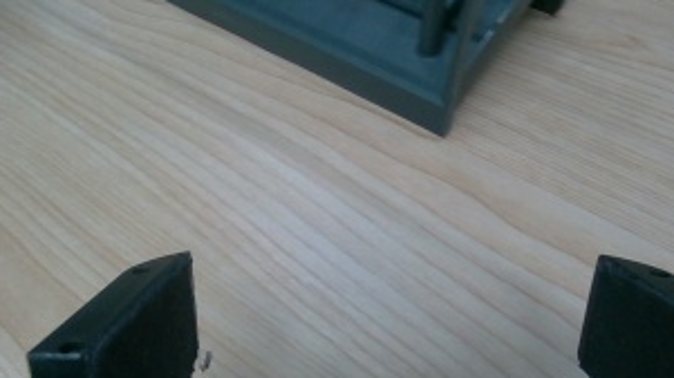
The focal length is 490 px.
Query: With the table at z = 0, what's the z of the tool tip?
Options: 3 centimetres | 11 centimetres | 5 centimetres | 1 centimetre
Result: 3 centimetres
